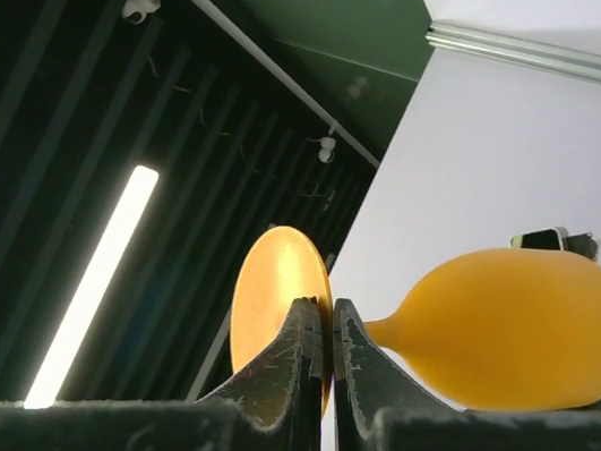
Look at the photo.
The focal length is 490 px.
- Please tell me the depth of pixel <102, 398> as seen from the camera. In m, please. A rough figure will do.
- About 2.22 m.
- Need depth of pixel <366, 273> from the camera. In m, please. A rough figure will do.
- Estimated at 0.86 m.
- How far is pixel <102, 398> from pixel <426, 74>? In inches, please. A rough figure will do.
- Roughly 79 in in a straight line.
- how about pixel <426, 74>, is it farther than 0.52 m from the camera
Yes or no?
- Yes
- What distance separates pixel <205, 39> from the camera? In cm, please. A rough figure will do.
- It's about 184 cm away.
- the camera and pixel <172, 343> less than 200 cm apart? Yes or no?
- No
